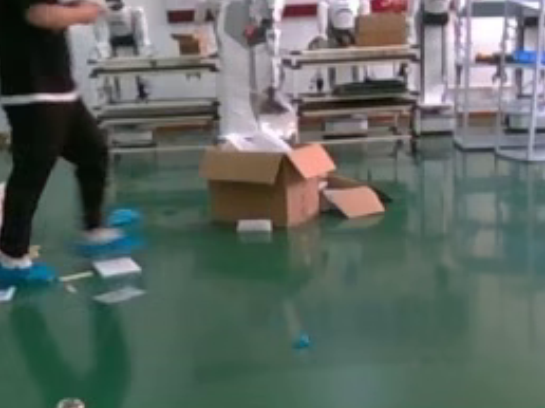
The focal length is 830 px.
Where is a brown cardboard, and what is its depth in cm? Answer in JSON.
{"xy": [254, 184], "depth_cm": 439.1}
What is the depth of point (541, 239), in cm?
437.5
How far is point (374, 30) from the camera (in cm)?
685.8
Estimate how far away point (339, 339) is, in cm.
320.0
